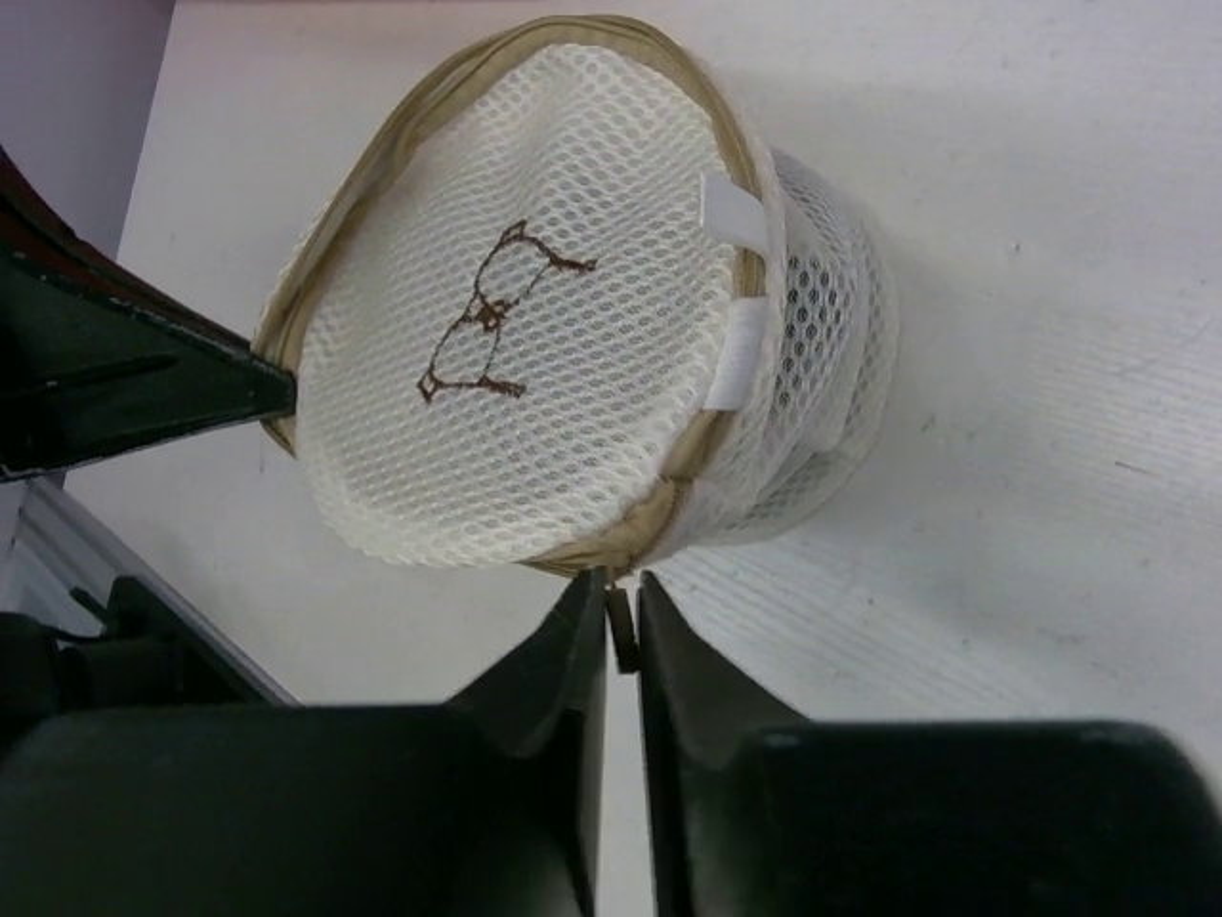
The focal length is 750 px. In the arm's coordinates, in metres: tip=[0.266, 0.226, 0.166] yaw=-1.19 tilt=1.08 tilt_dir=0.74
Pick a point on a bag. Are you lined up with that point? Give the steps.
Bag: at (535, 325)
Spot straight below the gripper: (851, 551)
Gap right in the picture ≈ -0.038 m
Gap up in the picture ≈ 0.058 m
Picture right, in the arm's axes = (cos(yaw), sin(yaw)) = (cos(-1.19), sin(-1.19)) = (0.372, -0.928)
Picture up, in the arm's axes = (-sin(yaw), cos(yaw)) = (0.928, 0.372)
Move = gap right × picture right + gap up × picture up = -0.038 × (0.372, -0.928) + 0.058 × (0.928, 0.372) = (0.040, 0.057) m
Target = tip + move = (0.266, 0.226) + (0.040, 0.057) = (0.306, 0.283) m
Distance to move = √(0.040² + 0.057²) = 0.070 m
Lined up (within 0.02 m)? 0.070 ≥ 0.02, so no
